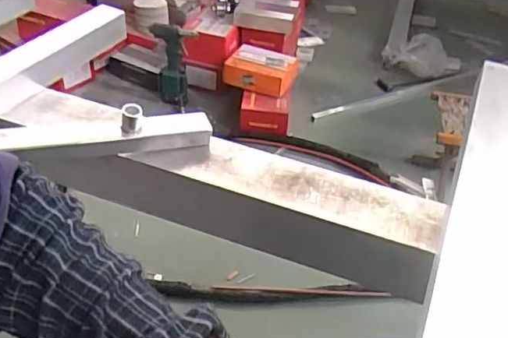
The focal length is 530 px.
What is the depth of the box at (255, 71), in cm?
172.7
